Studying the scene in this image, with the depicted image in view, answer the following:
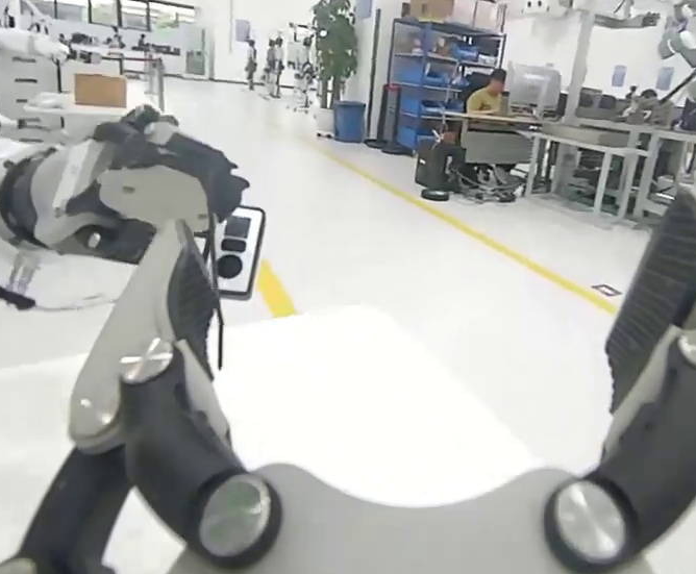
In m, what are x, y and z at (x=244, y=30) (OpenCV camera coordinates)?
(-1.599, -3.967, 6.783)

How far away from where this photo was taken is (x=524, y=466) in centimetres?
45.6

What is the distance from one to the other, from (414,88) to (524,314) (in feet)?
11.870

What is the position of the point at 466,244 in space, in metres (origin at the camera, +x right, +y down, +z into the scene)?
(0.768, -0.289, 2.907)

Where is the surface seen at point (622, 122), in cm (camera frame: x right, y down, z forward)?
(244.7, -144.7, 360.9)

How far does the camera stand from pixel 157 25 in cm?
668.4

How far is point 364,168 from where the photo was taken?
4615 mm

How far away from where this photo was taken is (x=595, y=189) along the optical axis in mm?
3915

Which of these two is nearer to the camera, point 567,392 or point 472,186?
point 567,392

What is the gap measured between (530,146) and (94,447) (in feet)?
15.064

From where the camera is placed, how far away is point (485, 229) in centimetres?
320.8

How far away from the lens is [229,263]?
13.73 inches

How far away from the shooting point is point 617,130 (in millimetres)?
3579

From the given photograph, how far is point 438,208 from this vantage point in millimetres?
3564

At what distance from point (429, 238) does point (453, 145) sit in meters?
1.469

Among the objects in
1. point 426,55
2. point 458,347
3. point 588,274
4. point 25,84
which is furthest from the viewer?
point 426,55

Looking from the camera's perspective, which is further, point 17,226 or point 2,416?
point 2,416

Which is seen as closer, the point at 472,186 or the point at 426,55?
the point at 472,186

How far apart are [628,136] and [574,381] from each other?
2901 millimetres

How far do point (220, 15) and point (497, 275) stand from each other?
6633mm

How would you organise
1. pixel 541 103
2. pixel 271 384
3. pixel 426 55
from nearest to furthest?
1. pixel 271 384
2. pixel 541 103
3. pixel 426 55

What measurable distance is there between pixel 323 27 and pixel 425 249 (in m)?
4.087

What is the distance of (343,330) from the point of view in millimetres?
647
